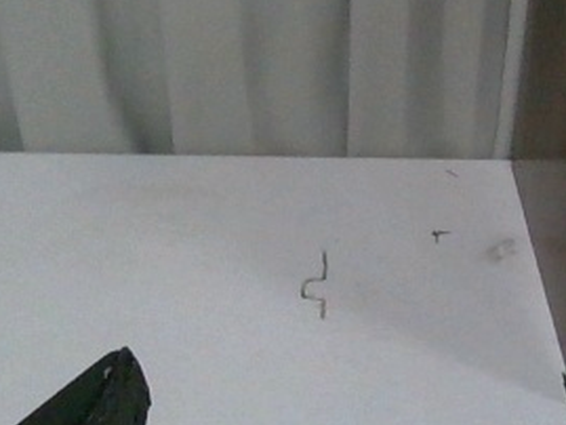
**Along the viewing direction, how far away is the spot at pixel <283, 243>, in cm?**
Around 59.6cm.

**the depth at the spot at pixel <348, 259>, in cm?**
About 57.4cm.

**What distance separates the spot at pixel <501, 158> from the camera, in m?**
Around 0.685m.

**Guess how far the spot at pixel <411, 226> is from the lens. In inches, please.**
I'd say 23.8in.

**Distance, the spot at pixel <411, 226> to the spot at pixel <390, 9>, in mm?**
Approximately 162mm.

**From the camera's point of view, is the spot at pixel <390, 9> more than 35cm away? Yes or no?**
yes

